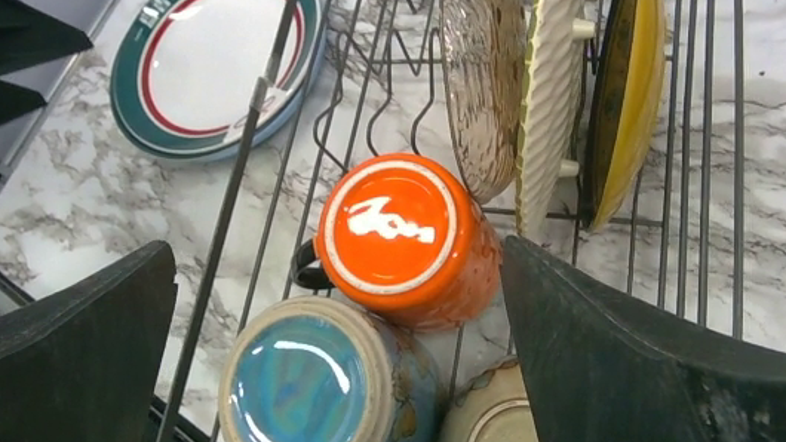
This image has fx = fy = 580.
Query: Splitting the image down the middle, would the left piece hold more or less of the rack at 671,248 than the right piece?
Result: less
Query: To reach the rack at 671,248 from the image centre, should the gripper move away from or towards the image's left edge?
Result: away from
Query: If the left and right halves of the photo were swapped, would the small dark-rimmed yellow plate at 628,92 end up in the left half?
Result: yes
